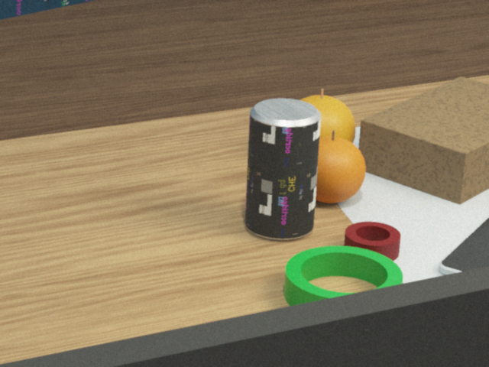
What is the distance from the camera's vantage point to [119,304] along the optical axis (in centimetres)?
122.9

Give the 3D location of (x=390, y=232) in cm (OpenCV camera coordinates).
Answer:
(13.6, 4.5, 133.7)

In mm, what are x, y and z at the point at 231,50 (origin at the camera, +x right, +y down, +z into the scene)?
(-34, -361, 3895)

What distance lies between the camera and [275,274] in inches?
50.83

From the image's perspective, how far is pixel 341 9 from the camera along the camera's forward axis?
4.284 m

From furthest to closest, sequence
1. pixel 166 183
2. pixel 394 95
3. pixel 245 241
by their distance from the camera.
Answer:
pixel 394 95 → pixel 166 183 → pixel 245 241

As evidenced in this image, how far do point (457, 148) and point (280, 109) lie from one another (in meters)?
0.209

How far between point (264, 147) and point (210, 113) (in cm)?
34.5

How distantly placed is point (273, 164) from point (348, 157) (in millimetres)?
114

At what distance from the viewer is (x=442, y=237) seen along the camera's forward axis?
137.5 cm

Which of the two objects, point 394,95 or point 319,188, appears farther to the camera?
point 394,95

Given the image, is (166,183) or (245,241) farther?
(166,183)

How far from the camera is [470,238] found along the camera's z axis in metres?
1.355

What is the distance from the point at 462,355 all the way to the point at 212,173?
0.808 metres

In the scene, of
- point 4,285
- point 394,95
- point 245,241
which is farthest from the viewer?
point 394,95

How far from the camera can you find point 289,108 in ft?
4.377

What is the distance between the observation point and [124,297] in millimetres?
1240

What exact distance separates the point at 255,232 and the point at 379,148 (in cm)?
20.4

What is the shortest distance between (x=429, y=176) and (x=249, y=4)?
2.883 metres

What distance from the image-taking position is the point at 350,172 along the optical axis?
1404 mm

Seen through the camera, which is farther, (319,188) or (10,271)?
(319,188)

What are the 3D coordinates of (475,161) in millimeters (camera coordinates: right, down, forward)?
(232, -22, 1443)

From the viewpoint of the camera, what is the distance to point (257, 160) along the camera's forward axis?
1327mm
